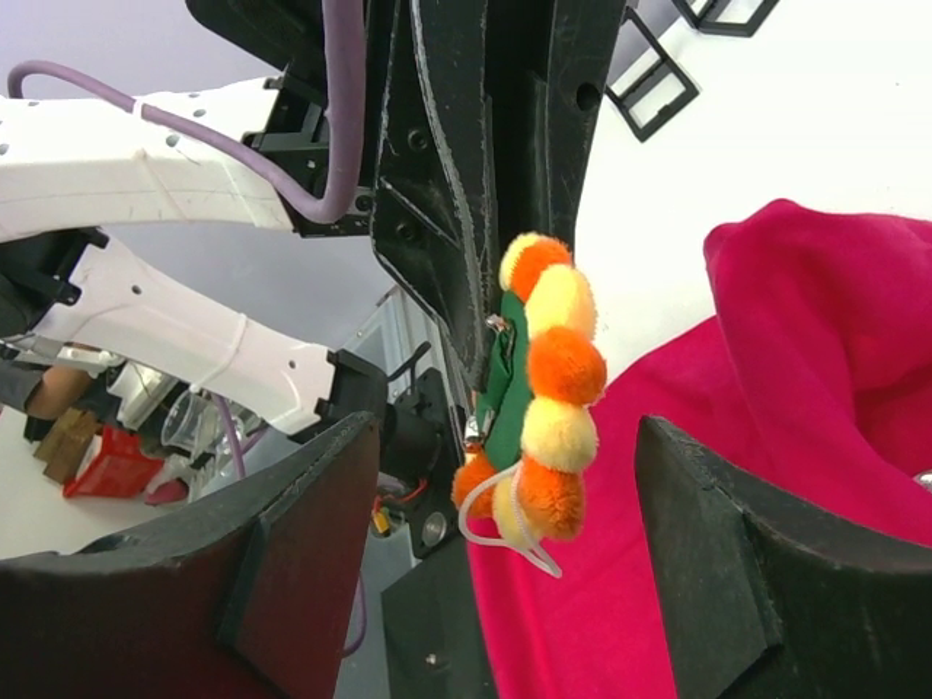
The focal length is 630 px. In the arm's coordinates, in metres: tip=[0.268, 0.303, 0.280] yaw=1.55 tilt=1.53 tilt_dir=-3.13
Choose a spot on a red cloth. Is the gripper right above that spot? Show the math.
Red cloth: at (889, 360)
Spot straight below the gripper: (505, 425)
Error right in the picture: about 0.058 m
Error up in the picture: about 0.111 m
Picture right, in the arm's axes = (cos(yaw), sin(yaw)) = (cos(1.55), sin(1.55)) = (0.021, 1.000)
Picture up, in the arm's axes = (-sin(yaw), cos(yaw)) = (-1.000, 0.021)
Move = error right * picture right + error up * picture up = 0.058 * (0.021, 1.000) + 0.111 * (-1.000, 0.021) = (-0.110, 0.060) m
Target = tip + move = (0.268, 0.303) + (-0.110, 0.060) = (0.158, 0.363) m
Distance to move = sqrt((-0.110)^2 + 0.060^2) = 0.125 m
Lined up (within 0.02 m)? 0.125 >= 0.02, so no
